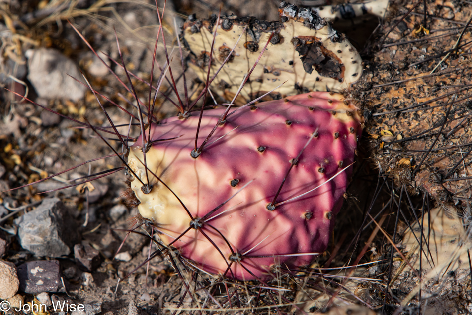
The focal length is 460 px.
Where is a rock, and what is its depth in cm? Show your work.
Pixel: (46, 229)
Edges: (44, 199), (48, 256)
Size in pixels = sqrt((48 - 44)**2 + (256 - 199)**2) = 57 px
Actual size ~ 3.2 cm
Depth = focal length * actual size / size in pixels = 460 * 3.2 / 57 = 25.8 cm
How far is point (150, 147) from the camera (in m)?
0.208
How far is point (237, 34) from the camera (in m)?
0.235
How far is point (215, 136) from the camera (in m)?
0.211
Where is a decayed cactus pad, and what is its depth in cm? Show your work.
Pixel: (249, 181)
Edges: (142, 215), (354, 150)
Size in pixels = sqrt((354 - 142)**2 + (215 - 150)**2) = 222 px
Actual size ~ 10.1 cm
Depth = focal length * actual size / size in pixels = 460 * 10.1 / 222 = 20.9 cm
